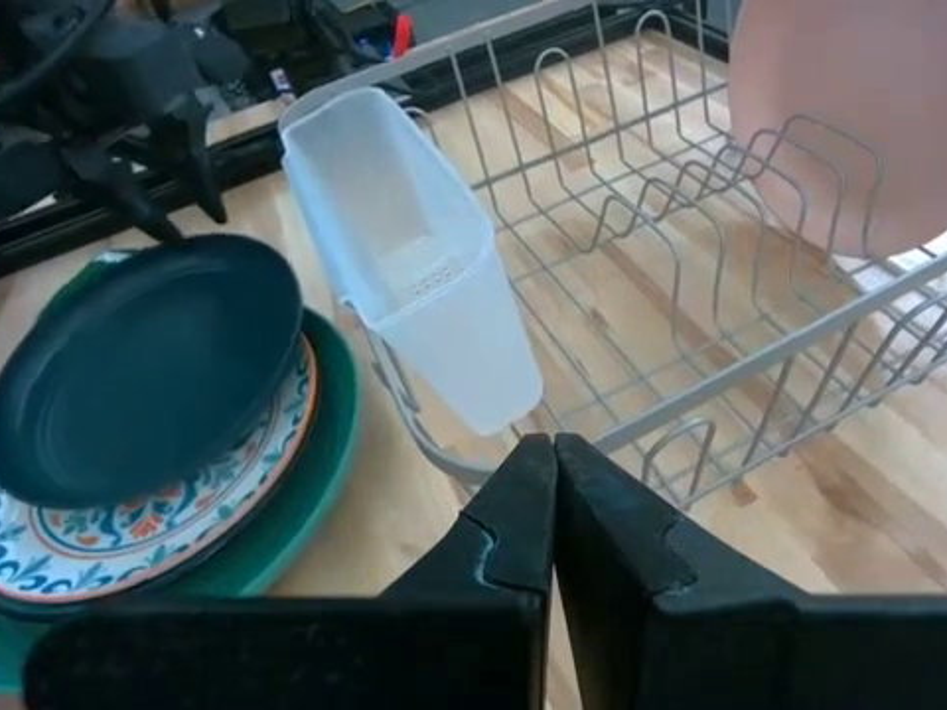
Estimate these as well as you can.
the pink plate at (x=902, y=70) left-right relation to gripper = right
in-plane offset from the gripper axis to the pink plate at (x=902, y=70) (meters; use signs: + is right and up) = [0.20, 0.08]
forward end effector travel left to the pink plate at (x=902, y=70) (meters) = 0.27
